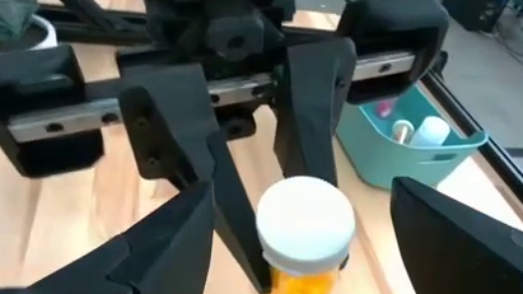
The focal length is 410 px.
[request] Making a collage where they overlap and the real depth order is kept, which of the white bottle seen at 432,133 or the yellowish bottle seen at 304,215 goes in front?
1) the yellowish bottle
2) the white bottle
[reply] 1) the yellowish bottle
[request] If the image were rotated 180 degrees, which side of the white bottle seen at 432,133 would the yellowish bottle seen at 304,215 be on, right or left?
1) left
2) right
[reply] 2) right
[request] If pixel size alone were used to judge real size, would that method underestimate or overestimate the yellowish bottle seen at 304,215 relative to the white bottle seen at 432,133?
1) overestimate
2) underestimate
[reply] 1) overestimate
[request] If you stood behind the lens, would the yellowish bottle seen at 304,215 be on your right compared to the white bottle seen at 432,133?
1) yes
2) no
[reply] 2) no
